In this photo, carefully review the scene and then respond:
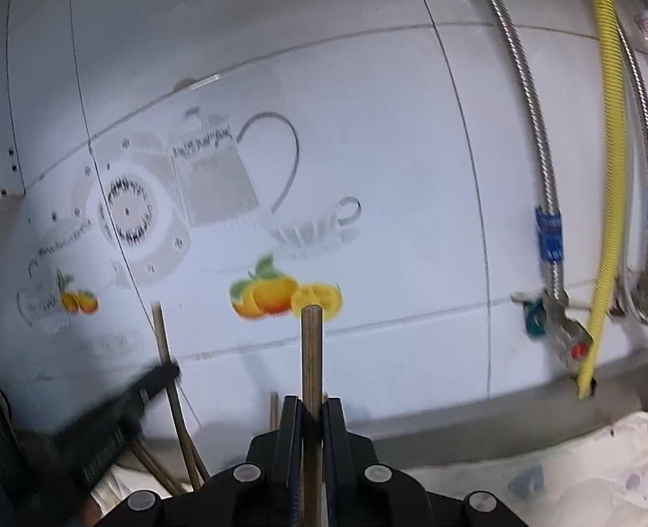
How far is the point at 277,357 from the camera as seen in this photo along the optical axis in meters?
0.31

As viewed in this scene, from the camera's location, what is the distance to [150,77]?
24.6 centimetres

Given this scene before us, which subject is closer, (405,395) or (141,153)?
(141,153)

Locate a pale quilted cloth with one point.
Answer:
[612, 487]

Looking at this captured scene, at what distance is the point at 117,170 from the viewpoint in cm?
27.1

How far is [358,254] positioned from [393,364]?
0.365ft

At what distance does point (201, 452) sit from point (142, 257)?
0.23m

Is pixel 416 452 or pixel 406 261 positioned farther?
pixel 416 452

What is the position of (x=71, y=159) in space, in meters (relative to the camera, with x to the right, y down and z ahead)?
(-0.255, -0.119, 0.268)

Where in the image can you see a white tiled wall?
(391, 154)

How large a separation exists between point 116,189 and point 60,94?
145mm

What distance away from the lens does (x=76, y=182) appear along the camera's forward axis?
10.84 inches

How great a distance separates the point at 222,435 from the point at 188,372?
9.2cm

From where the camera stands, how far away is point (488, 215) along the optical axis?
0.26 meters

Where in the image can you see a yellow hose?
(610, 154)

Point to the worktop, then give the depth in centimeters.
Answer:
(502, 465), 28.6 centimeters

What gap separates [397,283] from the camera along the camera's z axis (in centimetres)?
28.5

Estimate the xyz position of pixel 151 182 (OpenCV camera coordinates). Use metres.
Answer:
(-0.153, -0.078, 0.273)

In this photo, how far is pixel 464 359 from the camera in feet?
0.98

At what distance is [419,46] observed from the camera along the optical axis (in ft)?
0.75
